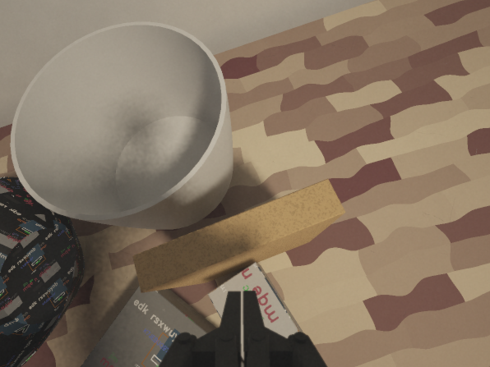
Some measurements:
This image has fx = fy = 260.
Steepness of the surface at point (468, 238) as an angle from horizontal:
0°
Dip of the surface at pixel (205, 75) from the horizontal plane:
85°
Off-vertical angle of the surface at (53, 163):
5°
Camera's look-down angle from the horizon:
70°
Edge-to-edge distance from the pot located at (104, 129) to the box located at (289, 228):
43 mm
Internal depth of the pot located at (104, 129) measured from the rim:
161 mm
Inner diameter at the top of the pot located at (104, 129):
225 mm
